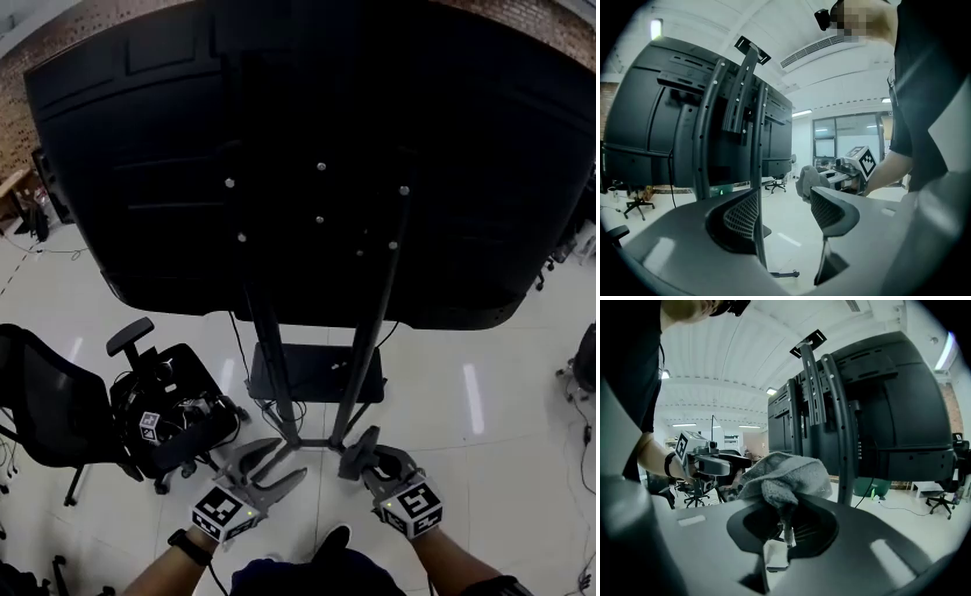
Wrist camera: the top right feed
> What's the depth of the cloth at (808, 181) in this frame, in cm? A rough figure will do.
18 cm
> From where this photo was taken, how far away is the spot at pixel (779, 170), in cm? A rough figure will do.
61 cm
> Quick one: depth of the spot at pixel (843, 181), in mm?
166 mm
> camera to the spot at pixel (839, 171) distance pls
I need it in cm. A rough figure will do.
21 cm
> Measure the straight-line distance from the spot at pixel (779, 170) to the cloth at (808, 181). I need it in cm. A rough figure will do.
44 cm
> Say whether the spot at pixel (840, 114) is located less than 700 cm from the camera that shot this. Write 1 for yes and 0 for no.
1
